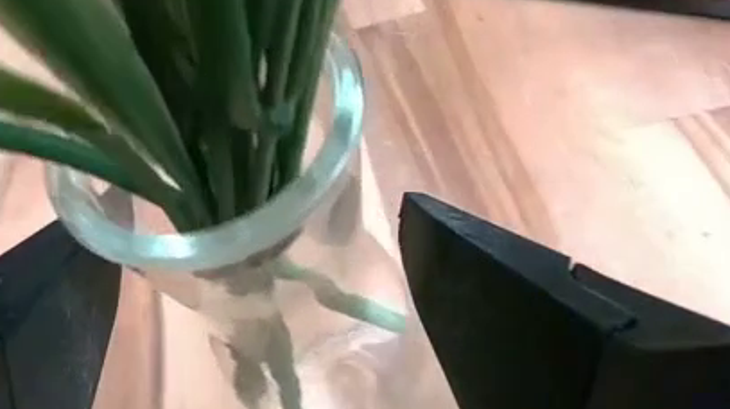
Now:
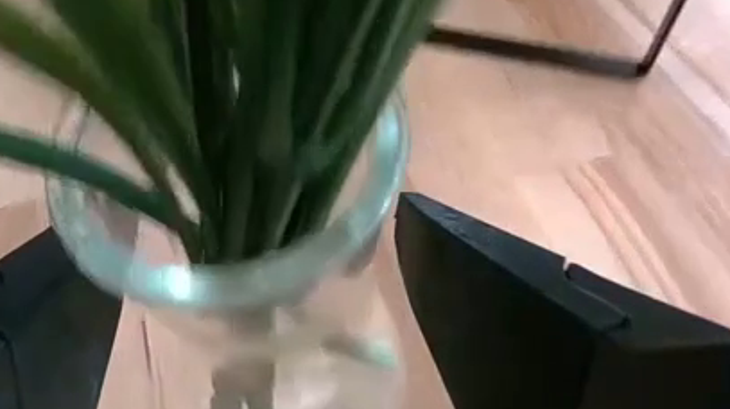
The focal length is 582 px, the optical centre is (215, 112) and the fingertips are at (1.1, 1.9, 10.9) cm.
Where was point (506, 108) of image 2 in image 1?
[613, 57]
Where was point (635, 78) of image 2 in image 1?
out of view
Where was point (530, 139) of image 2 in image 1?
[640, 88]
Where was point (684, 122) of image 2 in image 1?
out of view
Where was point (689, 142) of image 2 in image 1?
out of view
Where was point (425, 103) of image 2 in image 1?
[523, 55]
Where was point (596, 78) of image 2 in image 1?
[721, 23]
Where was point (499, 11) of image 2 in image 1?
out of view
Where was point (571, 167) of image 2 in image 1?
[686, 117]
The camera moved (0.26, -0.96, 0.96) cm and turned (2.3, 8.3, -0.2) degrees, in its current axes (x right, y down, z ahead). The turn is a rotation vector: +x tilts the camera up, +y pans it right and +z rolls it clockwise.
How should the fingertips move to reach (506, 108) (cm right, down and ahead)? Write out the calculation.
In image 1: (613, 57)
Lens distortion: small
Without the rotation = (613, 57) rotated by (-2.3, -8.3, 0.2) degrees = (499, 85)
Parallax in y = 85 - 108 = -23 px
Pixels from centre = 85 - 112 = -27 px
Depth = (focal length * move down - pixels from centre * move ahead) / parallax = (582 * (-0.96) - (-27) * 0.96) / (-23) = (-558.72 - (-25.92)) / (-23) = -532.8 / (-23) = 23.2 cm
Right of the camera = (x - centre x) * depth / focal length = (506 - 215) * 23.2 / 582 = 11.6 cm
Down from the camera = (y - centre y) * depth / focal length = (108 - 112) * 23.2 / 582 = -0.2 cm
Offset = (right, down, depth) - fingertips = (11.6, -0.2, 23.2) - (1.1, 1.9, 10.9) = (10.5, -2.1, 12.3) cm
Between the fingers? no
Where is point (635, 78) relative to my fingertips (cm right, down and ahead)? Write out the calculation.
In image 1: out of view, so can't triangulate
Estimated depth ≈ 23.3 cm
Right of the camera ≈ 17.0 cm
Down from the camera ≈ -1.4 cm
Offset = (right, down, depth) - fingertips = (17.0, -1.4, 23.3) - (1.1, 1.9, 10.9) = (15.9, -3.3, 12.4) cm
Between the fingers? no
